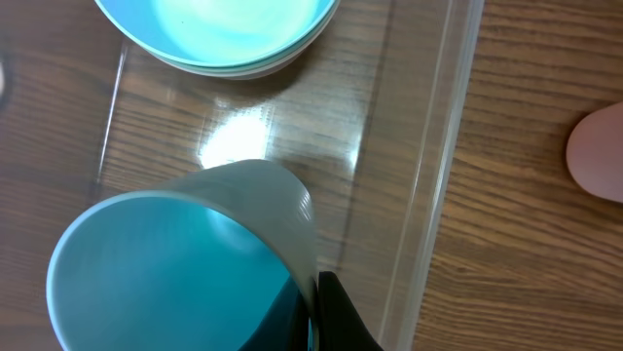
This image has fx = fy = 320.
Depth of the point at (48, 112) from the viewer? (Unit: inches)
8 inches
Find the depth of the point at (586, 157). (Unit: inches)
7 inches
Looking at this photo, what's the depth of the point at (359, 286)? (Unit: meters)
0.20 meters
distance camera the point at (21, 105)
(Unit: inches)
8 inches
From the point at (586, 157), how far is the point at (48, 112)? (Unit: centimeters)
33 centimeters
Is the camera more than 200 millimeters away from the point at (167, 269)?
no
